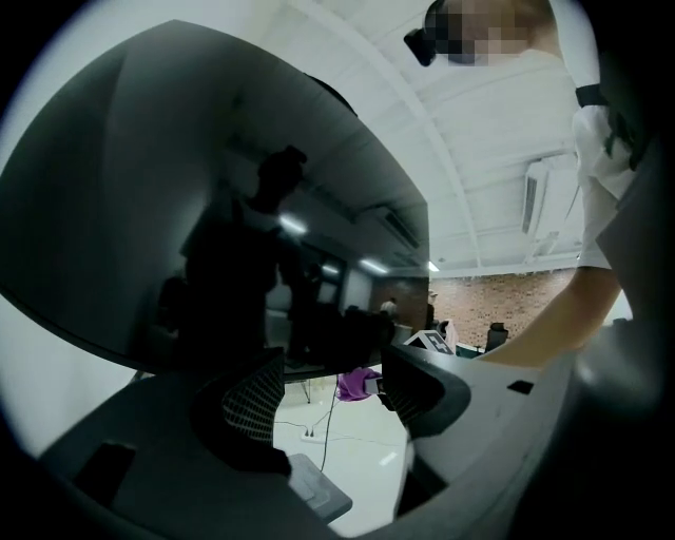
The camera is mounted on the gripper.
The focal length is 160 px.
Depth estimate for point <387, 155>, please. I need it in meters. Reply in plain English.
Looks like 0.49 m.
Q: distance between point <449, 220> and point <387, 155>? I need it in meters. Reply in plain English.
Just about 2.67 m.
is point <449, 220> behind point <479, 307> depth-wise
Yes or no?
No.
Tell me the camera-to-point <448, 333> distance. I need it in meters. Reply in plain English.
1.52 m, roughly.
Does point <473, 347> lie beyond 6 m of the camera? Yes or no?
No.
